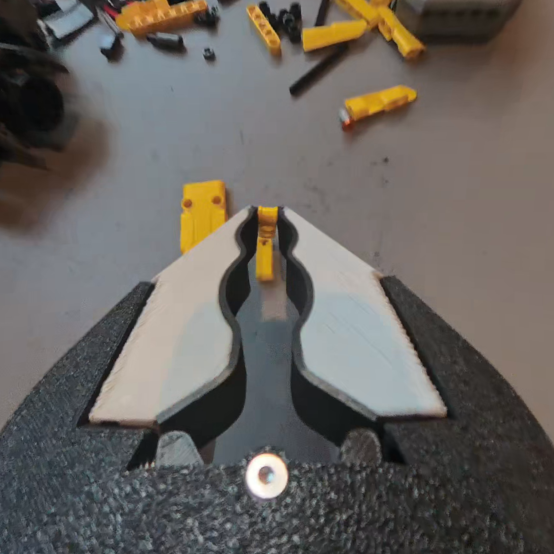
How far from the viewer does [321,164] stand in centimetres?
19.4

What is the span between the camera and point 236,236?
115 mm

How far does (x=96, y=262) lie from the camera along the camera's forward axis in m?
0.196

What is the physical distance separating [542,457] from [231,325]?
6.0 cm

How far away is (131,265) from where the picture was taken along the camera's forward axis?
193 mm

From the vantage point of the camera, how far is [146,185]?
0.667 feet

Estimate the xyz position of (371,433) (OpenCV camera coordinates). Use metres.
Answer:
(0.016, 0.026, 0.063)

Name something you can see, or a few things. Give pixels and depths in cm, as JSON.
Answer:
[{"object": "grey table", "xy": [489, 190], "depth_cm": 18.0}]

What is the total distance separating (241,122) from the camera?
0.206 metres

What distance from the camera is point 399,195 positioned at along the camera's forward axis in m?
0.185

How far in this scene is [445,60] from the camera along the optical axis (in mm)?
200

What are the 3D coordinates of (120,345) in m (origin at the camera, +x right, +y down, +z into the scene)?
(-0.034, 0.014, 0.078)

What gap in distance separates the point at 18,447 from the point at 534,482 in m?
0.082
